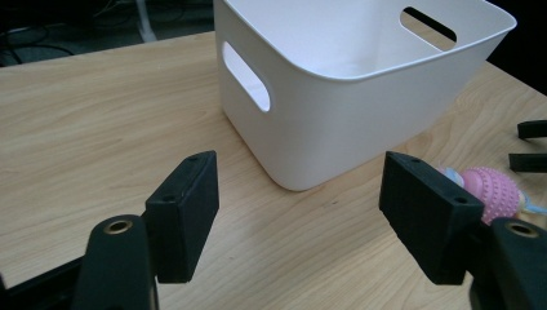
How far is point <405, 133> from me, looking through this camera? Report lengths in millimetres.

Roughly 311 mm.

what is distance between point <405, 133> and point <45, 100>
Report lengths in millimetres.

Close to 412 mm.

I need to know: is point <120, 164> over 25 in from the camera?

Nope

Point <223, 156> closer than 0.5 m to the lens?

Yep

